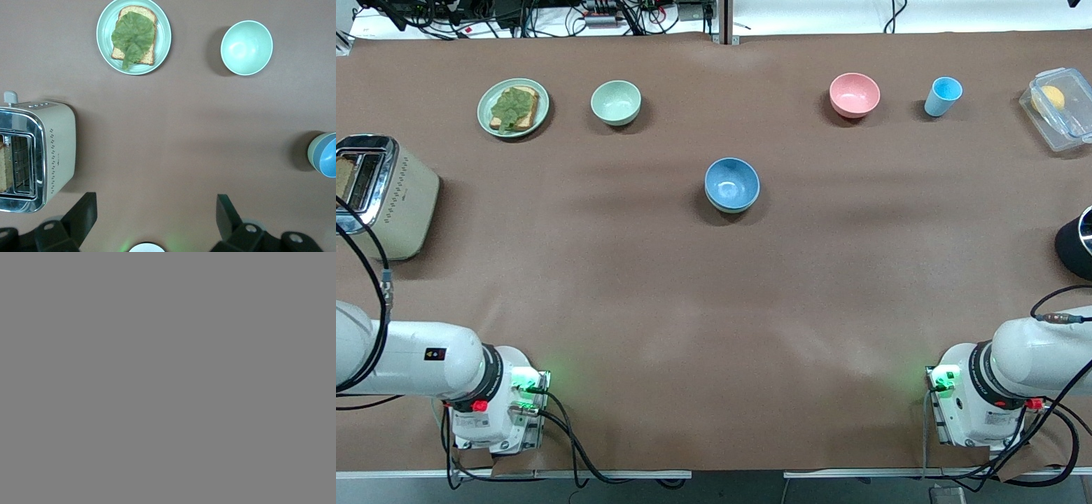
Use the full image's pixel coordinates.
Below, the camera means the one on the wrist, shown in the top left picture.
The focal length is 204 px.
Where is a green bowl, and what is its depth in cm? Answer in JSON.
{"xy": [314, 151], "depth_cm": 58.8}
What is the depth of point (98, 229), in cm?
70.1
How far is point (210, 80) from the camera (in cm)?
59.4
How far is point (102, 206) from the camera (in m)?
0.681
